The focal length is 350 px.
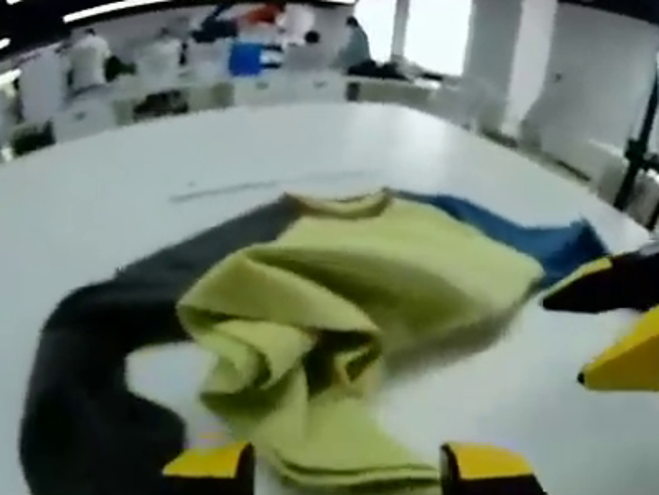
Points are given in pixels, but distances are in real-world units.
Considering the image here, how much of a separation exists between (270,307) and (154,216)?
259mm

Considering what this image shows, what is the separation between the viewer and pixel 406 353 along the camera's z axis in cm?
19.9

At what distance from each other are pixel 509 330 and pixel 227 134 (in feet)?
1.943

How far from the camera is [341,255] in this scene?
167 millimetres

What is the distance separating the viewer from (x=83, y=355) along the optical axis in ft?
0.480

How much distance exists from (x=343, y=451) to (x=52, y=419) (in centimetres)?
13.7

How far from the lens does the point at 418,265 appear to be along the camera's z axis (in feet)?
0.611

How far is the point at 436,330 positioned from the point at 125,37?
658.1cm

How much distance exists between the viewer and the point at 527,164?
26.30 inches

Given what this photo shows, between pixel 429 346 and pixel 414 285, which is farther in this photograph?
pixel 429 346

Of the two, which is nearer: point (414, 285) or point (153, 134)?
point (414, 285)

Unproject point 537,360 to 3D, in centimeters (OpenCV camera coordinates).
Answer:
(13.9, 7.1, 19.7)

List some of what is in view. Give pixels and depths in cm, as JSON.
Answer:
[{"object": "garment", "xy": [348, 290], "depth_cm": 17.3}]

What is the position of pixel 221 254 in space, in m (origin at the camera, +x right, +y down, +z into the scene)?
(-0.087, 0.004, 0.275)

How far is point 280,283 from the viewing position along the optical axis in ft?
0.485

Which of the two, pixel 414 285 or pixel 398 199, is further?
pixel 398 199

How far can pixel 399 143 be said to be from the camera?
641 millimetres

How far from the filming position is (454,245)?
30.2 cm
